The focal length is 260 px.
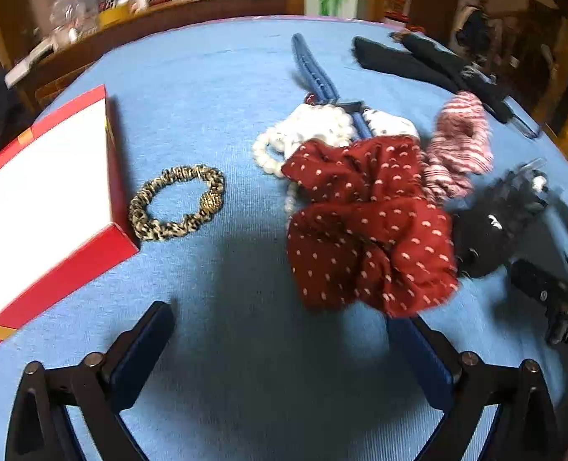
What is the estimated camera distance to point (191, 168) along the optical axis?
0.16 metres

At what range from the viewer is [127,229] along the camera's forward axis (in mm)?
127

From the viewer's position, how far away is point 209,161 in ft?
0.56

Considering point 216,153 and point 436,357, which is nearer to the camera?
point 436,357

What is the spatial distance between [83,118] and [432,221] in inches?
13.54

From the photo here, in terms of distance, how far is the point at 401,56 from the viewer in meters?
0.27

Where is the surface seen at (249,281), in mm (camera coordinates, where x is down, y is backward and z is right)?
(25, -125, -17)

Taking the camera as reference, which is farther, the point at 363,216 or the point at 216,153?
the point at 216,153

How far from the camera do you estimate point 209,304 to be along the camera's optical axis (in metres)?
0.12

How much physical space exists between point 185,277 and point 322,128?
113 millimetres

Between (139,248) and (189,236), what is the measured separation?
3.2 centimetres

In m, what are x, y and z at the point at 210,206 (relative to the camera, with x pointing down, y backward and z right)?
(-0.013, -0.141, -0.042)

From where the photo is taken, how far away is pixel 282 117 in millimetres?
201

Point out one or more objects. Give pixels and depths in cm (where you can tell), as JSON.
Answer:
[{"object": "leopard hair tie", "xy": [178, 202]}, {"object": "blue table", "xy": [209, 76], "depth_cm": 25.7}, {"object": "pearl bracelet", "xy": [305, 134]}, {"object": "red box", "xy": [40, 218]}]

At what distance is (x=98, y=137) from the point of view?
0.17 m

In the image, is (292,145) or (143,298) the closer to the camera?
(143,298)

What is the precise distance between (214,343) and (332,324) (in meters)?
0.06

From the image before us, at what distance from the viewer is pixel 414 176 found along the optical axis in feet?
0.36
